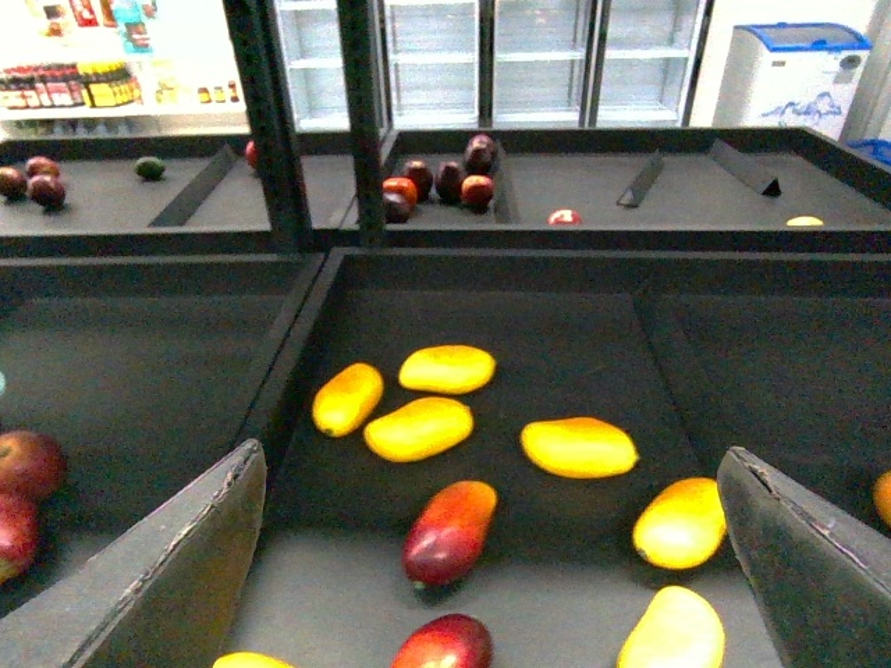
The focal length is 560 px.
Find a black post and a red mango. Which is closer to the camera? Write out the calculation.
Black post: at (266, 125), depth: about 82.4 cm
Red mango: at (448, 532), depth: about 50.6 cm
Depths: 50.6 < 82.4
Answer: red mango
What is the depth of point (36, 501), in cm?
56.7
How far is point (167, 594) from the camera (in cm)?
7.0
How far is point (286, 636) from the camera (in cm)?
47.4
